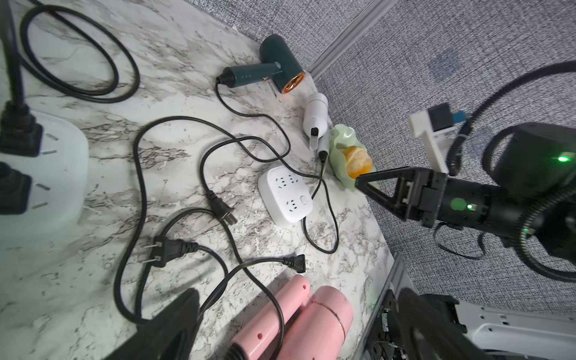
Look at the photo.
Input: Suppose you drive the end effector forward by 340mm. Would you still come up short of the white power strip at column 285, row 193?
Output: no
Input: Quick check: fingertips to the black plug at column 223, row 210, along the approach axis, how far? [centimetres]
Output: Approximately 15.3cm.
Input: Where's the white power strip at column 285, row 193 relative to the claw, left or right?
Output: Left for the white power strip at column 285, row 193.
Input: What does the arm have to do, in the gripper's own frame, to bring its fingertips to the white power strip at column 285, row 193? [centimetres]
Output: It's 1.5cm to the left, 7.9cm down and 23.5cm forward in the gripper's frame.
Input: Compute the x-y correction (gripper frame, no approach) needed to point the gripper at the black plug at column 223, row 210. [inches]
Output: The alignment correction needed for the black plug at column 223, row 210 in the gripper's own frame is 3.6in to the left and 2.3in down.
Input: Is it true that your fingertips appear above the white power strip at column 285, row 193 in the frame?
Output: No.
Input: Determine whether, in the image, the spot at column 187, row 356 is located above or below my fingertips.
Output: In the image, the spot at column 187, row 356 is below the fingertips.
